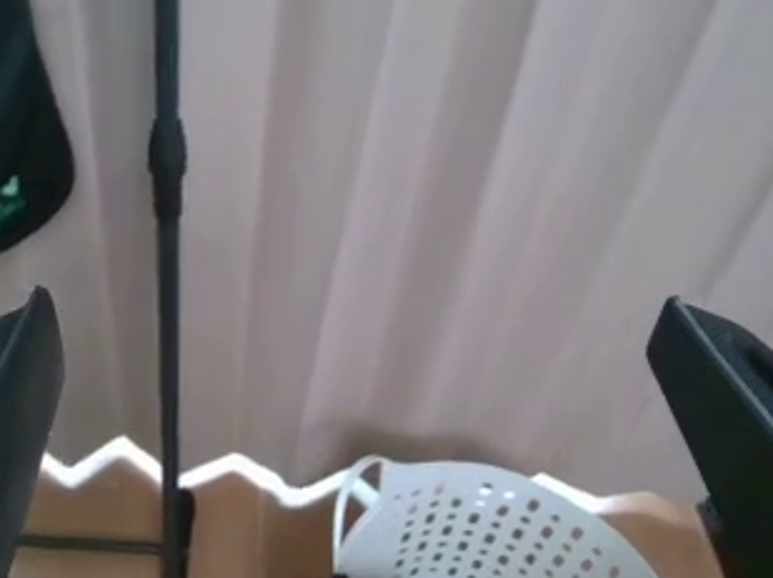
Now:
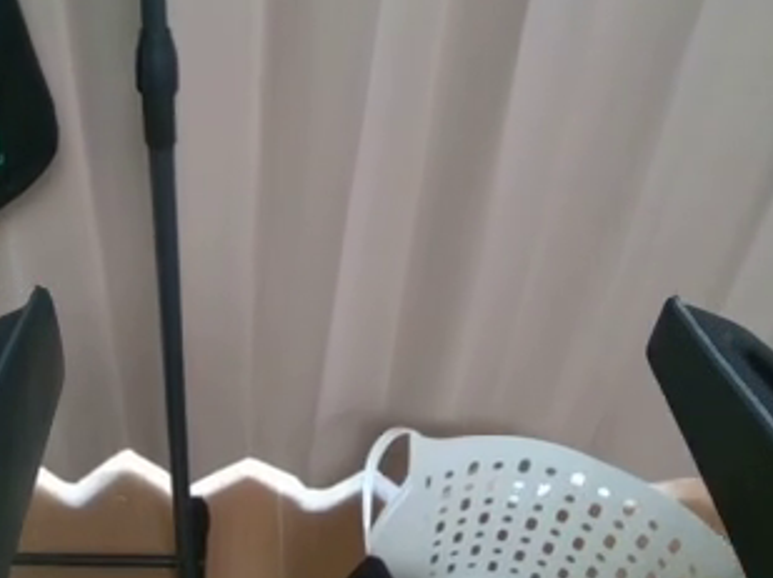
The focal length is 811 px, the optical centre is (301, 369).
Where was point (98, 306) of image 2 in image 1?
[102, 314]
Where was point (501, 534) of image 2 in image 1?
[461, 545]
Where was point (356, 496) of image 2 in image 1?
[332, 499]
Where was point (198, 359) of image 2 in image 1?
[193, 367]
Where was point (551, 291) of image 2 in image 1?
[525, 328]
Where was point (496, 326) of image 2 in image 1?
[472, 355]
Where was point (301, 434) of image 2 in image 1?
[285, 436]
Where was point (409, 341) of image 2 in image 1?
[390, 363]
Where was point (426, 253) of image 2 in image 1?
[411, 289]
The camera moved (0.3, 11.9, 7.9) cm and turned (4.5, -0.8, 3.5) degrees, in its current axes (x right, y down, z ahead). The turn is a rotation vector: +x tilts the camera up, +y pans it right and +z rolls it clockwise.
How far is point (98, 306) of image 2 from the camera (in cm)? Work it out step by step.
Same point in image 1: (102, 314)
Lens distortion: small
With the camera's turn undone = (102, 314) rotated by (-4.5, 0.8, -3.5) degrees = (113, 390)
Disparity in y = 390 - 306 = 84 px
Pixels from centre = 390 - 369 = 21 px
Depth = (focal length × move down - pixels from centre × move ahead) / disparity = (811 × 11.9 - 21 × 7.9) / 84 = (9650.9 - 165.9) / 84 = 9485 / 84 = 112.9 cm
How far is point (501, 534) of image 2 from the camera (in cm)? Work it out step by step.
Same point in image 1: (461, 545)
Lens distortion: small
With the camera's turn undone = (461, 545) rotated by (-4.5, 0.8, -3.5) degrees = (489, 603)
Disparity in y = 603 - 534 = 69 px
Pixels from centre = 603 - 369 = 234 px
Depth = (focal length × move down - pixels from centre × move ahead) / disparity = (811 × 11.9 - 234 × 7.9) / 69 = (9650.9 - 1848.6) / 69 = 7802.3 / 69 = 113.1 cm
